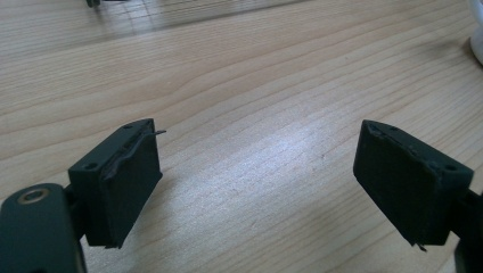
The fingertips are 0.6 in off the tabletop.
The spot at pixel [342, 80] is 0.0 in above the tabletop.
